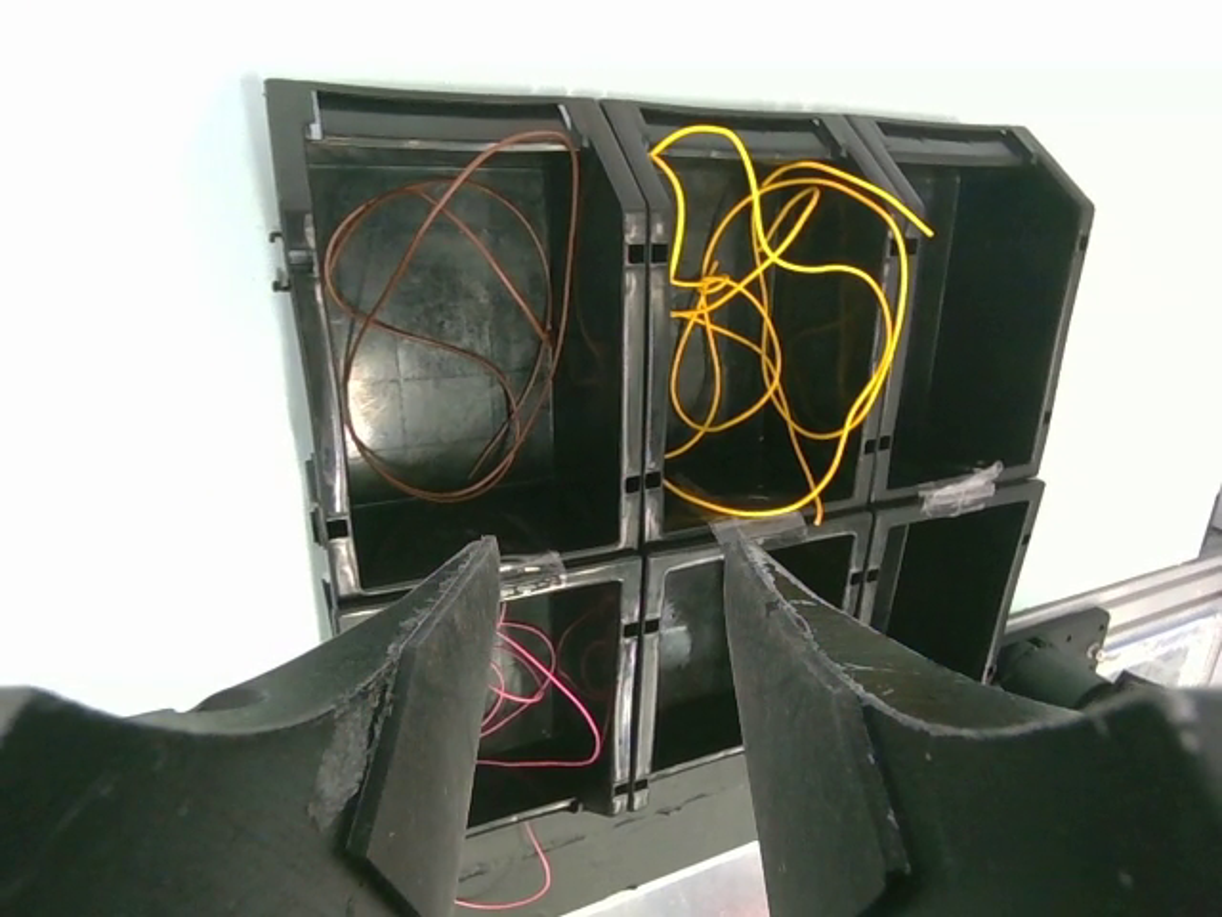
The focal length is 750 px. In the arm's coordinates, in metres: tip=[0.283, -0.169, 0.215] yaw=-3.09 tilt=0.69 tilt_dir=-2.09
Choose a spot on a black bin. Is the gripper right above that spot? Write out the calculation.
Black bin: at (426, 405)
Spot straight below the gripper: (422, 374)
Gap right in the picture: about 0.000 m
Gap up in the picture: about -0.014 m
Picture right, in the arm's axes = (cos(yaw), sin(yaw)) = (cos(-3.09), sin(-3.09)) = (-0.999, -0.052)
Picture up, in the arm's axes = (-sin(yaw), cos(yaw)) = (0.052, -0.999)
Move = gap right * picture right + gap up * picture up = 0.000 * (-0.999, -0.052) + (-0.014) * (0.052, -0.999) = (-0.001, 0.014) m
Target = tip + move = (0.283, -0.169) + (-0.001, 0.014) = (0.282, -0.155) m
Length of the move = sqrt((-0.001)^2 + 0.014^2) = 0.014 m
Lined up (within 0.02 m)? 0.014 < 0.02, so yes
